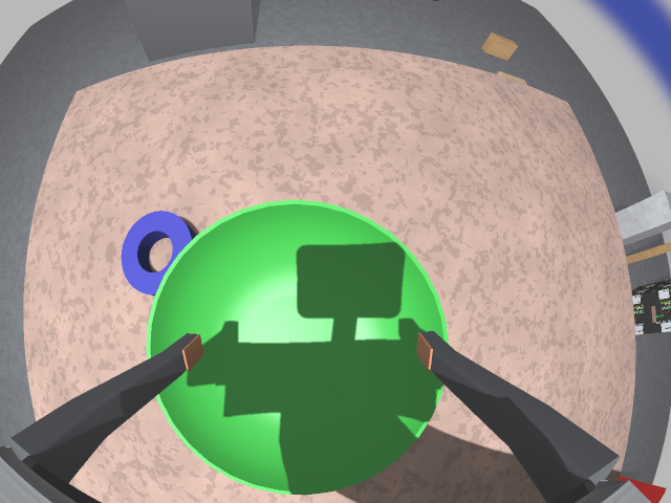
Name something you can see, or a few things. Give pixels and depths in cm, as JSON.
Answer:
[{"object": "bowl", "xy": [298, 347], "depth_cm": 19.0}]

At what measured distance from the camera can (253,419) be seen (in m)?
0.166

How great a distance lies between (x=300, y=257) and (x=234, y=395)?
0.367ft

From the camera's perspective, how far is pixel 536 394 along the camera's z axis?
206mm

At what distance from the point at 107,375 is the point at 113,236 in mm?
122

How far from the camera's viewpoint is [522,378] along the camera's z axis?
20.9 cm

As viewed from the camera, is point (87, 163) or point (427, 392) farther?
point (87, 163)

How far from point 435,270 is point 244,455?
0.202 metres

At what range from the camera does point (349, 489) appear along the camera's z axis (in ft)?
0.552

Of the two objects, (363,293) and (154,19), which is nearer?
(363,293)

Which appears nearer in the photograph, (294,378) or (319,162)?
(294,378)

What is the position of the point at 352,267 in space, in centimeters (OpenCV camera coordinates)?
(1.2, 1.2, 19.7)

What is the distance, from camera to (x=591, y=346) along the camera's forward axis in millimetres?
229

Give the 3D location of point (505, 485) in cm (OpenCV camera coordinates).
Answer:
(17.8, 24.5, 17.8)

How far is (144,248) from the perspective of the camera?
0.604ft

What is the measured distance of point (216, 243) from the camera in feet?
0.555

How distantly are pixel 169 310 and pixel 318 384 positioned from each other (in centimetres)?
11.5

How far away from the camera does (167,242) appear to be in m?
0.198
